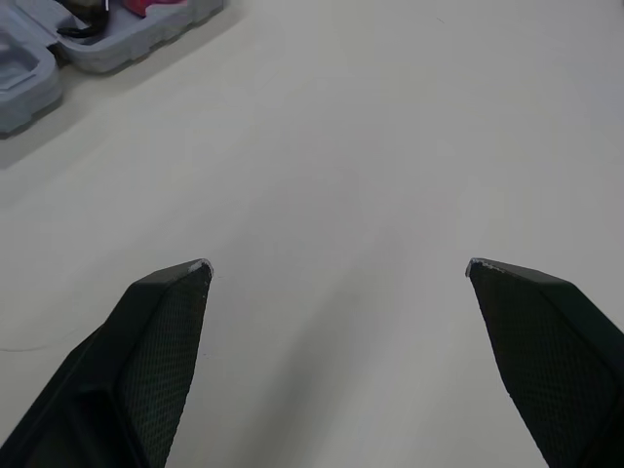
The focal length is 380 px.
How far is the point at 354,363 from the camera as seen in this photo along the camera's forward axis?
173 mm

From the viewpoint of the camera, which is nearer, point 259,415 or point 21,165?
point 259,415

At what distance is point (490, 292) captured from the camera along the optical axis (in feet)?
0.30

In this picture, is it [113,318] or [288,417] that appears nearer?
[113,318]

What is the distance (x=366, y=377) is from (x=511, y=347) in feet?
0.32

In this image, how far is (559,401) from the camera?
6.7 centimetres

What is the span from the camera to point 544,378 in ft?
0.23

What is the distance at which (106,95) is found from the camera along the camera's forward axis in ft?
0.68

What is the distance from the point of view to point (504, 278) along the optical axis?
8.5 centimetres

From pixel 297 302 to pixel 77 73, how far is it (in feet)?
0.57

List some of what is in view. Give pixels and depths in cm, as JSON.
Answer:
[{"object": "case", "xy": [118, 40], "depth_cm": 20.3}]

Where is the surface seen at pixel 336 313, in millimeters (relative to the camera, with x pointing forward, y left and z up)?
(183, -12, -37)

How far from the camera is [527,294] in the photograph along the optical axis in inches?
2.98

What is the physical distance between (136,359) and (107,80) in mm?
202

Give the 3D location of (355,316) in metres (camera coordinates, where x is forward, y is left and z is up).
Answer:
(0.183, -0.020, -0.039)

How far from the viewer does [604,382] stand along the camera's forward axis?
0.192 feet

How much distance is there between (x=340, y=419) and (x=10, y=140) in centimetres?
20.4

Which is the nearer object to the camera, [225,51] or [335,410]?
[335,410]
